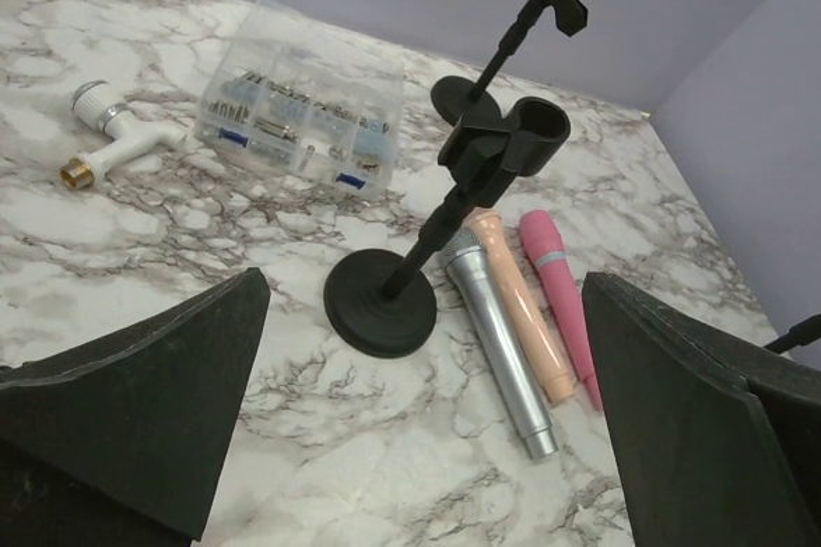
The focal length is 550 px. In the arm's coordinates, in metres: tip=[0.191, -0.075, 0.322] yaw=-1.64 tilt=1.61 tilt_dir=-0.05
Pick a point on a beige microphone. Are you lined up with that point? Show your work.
Beige microphone: pixel (539, 344)
Spot straight below the gripper: (218, 533)
Error right in the picture: about 0.253 m
Error up in the picture: about 0.189 m
Picture right, in the arm's axes = (cos(yaw), sin(yaw)) = (cos(-1.64), sin(-1.64)) = (-0.069, -0.998)
Picture up, in the arm's axes = (-sin(yaw), cos(yaw)) = (0.998, -0.069)
Move = error right * picture right + error up * picture up = 0.253 * (-0.069, -0.998) + 0.189 * (0.998, -0.069) = (0.171, -0.266) m
New position = tip + move = (0.191, -0.075) + (0.171, -0.266) = (0.362, -0.341) m
Length of the move = sqrt(0.171^2 + (-0.266)^2) = 0.316 m
Lined up (within 0.02 m)? 0.316 >= 0.02, so no
